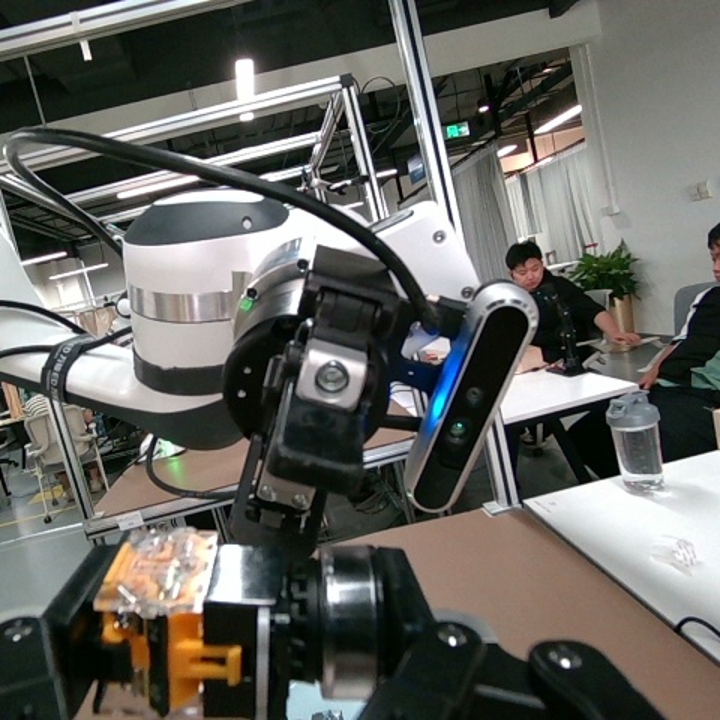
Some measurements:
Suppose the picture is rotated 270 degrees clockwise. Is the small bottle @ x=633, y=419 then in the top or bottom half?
top
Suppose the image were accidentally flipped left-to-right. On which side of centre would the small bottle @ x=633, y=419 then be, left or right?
left
